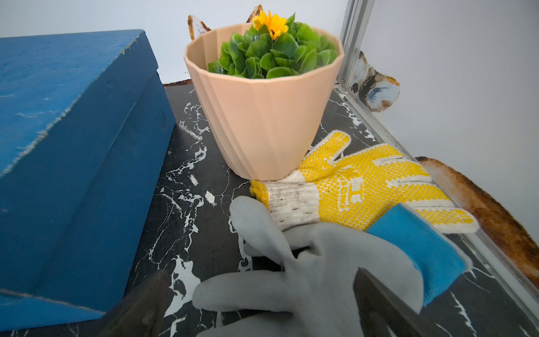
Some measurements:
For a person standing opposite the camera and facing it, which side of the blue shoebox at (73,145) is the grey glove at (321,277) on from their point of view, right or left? left
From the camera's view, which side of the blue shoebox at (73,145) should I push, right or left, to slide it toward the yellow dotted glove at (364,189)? left
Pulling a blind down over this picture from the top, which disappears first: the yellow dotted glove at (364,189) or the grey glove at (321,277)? the yellow dotted glove
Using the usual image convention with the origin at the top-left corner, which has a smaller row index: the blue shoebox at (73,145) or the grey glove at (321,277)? the blue shoebox
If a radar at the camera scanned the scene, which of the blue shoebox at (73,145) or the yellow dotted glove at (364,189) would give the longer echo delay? the yellow dotted glove
